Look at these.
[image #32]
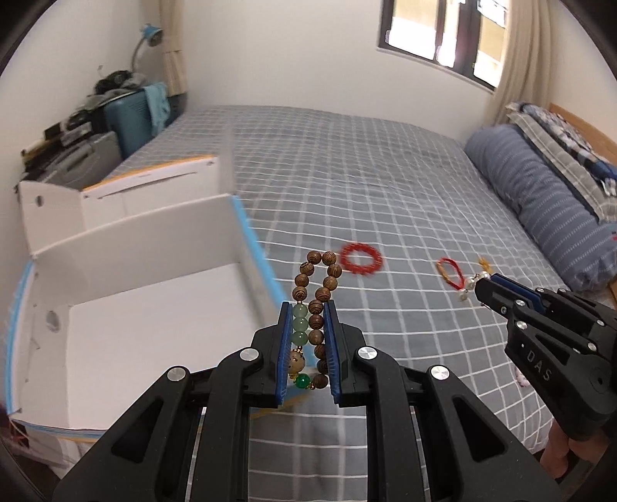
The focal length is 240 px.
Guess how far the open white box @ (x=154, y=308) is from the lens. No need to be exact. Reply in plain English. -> Somewhere near 11 inches.
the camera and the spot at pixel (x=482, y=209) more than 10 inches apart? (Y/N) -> Y.
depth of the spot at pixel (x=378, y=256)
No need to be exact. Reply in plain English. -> It's 15 inches away.
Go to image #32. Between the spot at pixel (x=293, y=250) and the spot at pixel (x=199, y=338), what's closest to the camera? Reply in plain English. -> The spot at pixel (x=199, y=338) sits closer.
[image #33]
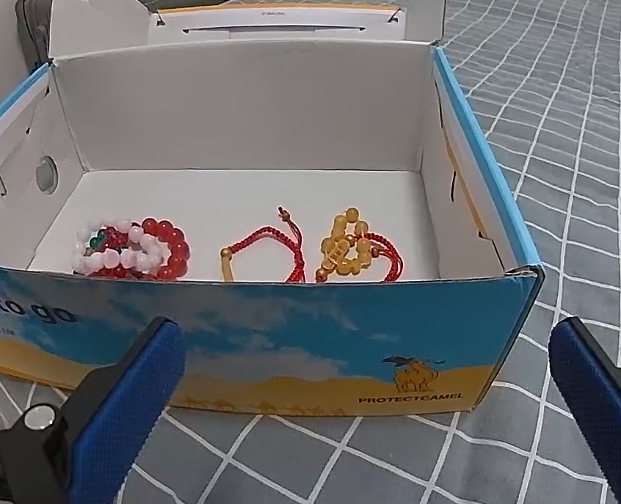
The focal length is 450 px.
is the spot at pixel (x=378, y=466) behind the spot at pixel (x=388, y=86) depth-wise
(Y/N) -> N.
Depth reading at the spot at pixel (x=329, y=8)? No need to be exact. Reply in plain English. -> Its depth is about 20 inches.
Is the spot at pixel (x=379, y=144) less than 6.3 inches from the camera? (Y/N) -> N.
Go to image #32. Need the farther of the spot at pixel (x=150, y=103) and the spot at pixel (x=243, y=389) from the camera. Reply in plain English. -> the spot at pixel (x=150, y=103)
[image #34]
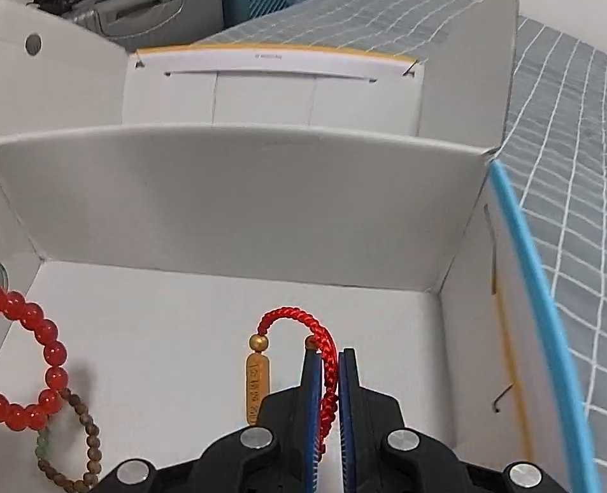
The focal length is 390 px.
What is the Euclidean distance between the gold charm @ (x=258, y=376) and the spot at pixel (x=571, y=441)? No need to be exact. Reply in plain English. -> The distance is about 4 inches.
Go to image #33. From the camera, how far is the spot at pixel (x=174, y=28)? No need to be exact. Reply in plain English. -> The depth is 21 inches.
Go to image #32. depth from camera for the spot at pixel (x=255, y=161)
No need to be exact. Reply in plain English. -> That's 26 inches.
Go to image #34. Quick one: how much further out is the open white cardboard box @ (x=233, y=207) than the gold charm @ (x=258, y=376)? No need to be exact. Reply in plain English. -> 3 inches farther.
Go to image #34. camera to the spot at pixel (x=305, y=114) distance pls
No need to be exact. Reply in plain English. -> 16 inches or so.
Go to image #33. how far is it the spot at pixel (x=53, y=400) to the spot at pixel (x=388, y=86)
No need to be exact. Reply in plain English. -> They're about 13 inches apart.
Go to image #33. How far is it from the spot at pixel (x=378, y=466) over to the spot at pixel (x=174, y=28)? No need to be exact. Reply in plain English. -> I get 22 inches.
